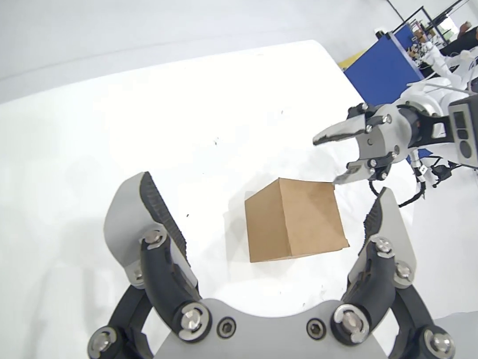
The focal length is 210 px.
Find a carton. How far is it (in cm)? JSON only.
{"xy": [295, 220], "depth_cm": 22.1}
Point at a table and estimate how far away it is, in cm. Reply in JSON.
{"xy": [127, 119], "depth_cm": 23.9}
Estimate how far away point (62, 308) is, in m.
0.152
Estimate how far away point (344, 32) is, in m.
3.490
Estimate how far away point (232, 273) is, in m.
0.242
